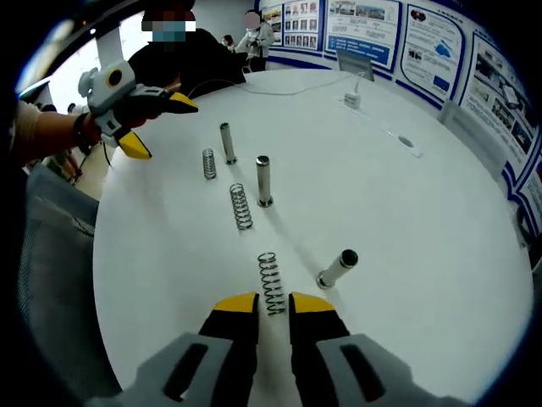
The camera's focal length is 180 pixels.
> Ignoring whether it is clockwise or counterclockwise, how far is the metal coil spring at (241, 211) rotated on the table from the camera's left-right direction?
73 degrees
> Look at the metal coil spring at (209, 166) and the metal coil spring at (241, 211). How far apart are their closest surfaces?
0.03 metres
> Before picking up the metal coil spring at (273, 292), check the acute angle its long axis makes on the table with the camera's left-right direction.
79 degrees
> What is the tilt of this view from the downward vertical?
38 degrees
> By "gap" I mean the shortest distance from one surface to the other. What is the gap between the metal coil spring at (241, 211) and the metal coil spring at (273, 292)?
0.03 metres
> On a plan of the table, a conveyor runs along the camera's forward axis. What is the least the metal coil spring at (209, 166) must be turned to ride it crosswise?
71 degrees
